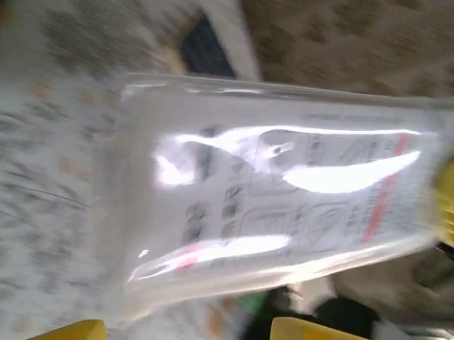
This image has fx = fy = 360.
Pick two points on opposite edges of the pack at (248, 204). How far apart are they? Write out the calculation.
Physical size ≈ 25.4 cm
Endpoints: (96, 194), (432, 218)
Size in the image = √((432 - 96)² + (218 - 194)²) = 337 px
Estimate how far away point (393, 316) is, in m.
0.78
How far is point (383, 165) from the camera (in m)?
0.16
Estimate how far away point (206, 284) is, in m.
0.14
